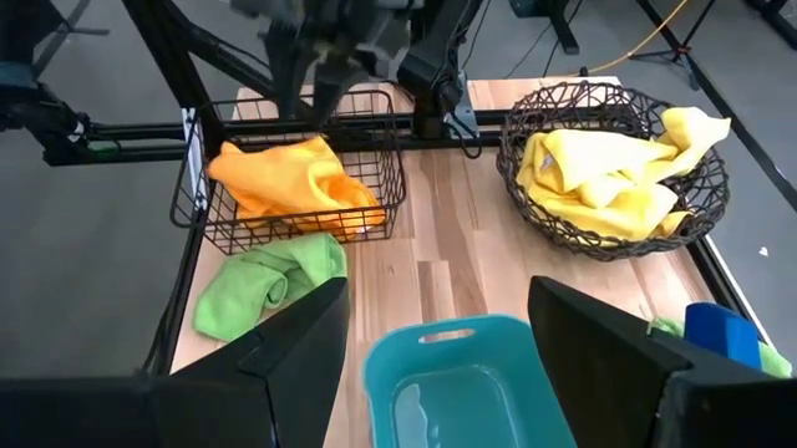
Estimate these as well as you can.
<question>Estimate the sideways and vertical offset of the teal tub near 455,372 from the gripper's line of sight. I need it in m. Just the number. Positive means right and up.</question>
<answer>+0.047, -0.287</answer>
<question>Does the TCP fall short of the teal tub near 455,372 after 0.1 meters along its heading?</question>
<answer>Yes.</answer>
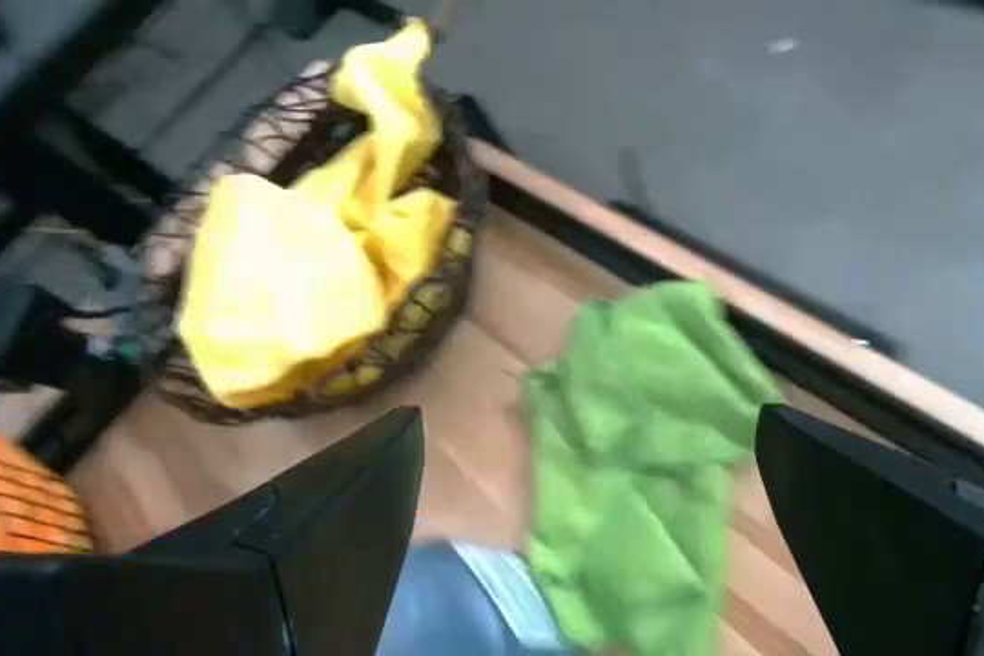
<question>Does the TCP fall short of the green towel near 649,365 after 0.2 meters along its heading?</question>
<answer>Yes.</answer>
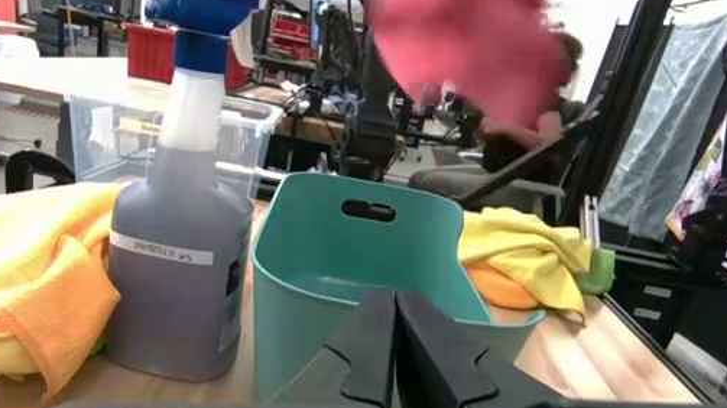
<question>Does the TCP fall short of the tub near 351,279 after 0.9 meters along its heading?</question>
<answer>No.</answer>
